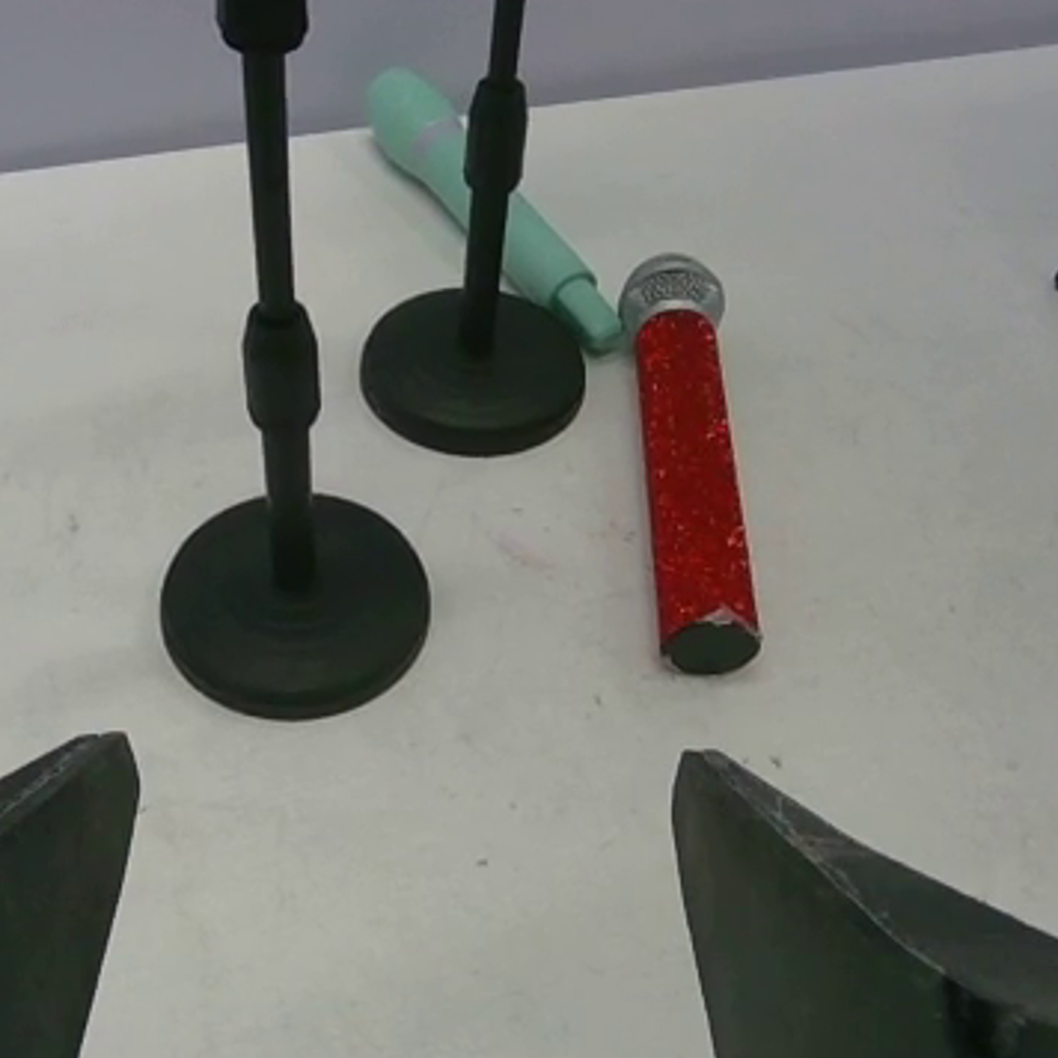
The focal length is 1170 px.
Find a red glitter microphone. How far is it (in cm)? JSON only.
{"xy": [670, 295], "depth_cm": 55.4}
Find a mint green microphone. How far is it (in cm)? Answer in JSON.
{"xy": [414, 117], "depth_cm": 65.3}
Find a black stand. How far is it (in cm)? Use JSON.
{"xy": [474, 370], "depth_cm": 55.2}
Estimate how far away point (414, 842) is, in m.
0.423
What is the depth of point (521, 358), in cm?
56.0
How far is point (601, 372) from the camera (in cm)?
58.2
